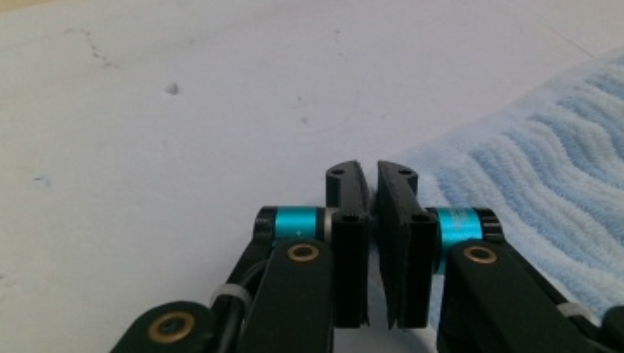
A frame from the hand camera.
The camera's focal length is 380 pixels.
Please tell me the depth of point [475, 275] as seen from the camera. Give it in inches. 2.5 in or so.
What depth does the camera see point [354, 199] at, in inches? That's 3.4 in.
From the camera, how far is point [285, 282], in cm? I'd estimate 6.4 cm.
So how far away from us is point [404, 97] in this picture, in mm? It's 164 mm away.
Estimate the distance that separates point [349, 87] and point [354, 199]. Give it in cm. My estimate is 9.3 cm.
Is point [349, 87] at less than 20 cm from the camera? Yes
